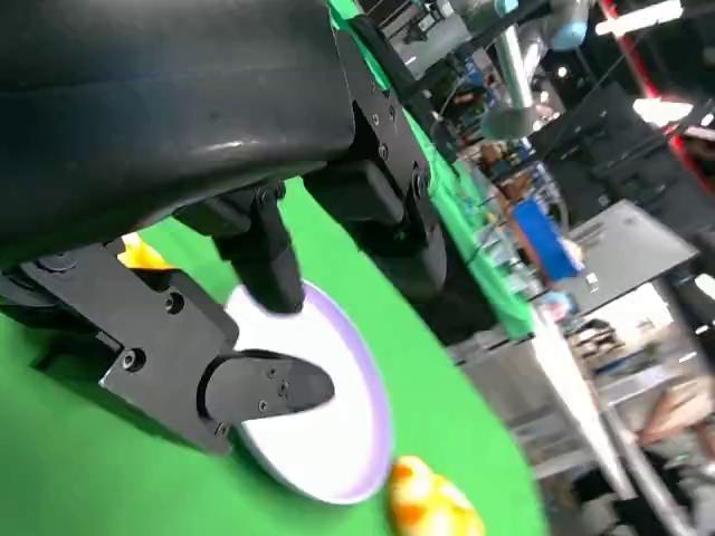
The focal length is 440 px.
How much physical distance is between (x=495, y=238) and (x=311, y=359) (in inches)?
38.37

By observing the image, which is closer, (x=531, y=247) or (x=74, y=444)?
(x=74, y=444)

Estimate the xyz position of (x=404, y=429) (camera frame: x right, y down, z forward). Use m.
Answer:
(0.045, 0.176, 0.482)

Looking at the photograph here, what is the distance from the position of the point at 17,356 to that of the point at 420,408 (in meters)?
0.431

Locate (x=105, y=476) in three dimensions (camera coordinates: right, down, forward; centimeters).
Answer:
(-12.7, 10.3, 21.5)

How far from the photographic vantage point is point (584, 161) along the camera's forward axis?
2.610m

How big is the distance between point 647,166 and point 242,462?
2.776 m

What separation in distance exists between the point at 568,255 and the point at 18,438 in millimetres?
1274

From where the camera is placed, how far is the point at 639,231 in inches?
65.43

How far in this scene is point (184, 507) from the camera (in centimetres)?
23.8

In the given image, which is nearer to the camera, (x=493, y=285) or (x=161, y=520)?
(x=161, y=520)

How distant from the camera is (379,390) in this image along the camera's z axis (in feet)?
1.451

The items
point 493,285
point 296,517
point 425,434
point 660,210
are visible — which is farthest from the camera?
point 660,210

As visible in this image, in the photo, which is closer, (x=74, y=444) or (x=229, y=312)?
(x=74, y=444)

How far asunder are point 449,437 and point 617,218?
1.610 metres

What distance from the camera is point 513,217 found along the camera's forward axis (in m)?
1.244

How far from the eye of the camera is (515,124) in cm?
167.4

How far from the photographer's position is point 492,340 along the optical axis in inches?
51.27

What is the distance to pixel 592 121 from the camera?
8.495ft

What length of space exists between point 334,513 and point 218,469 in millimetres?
108

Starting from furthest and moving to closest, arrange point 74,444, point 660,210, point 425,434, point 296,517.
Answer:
point 660,210 > point 425,434 > point 296,517 > point 74,444

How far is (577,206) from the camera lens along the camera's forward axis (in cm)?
262.0

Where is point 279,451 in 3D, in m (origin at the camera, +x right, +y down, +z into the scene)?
(-0.059, 0.130, 0.311)
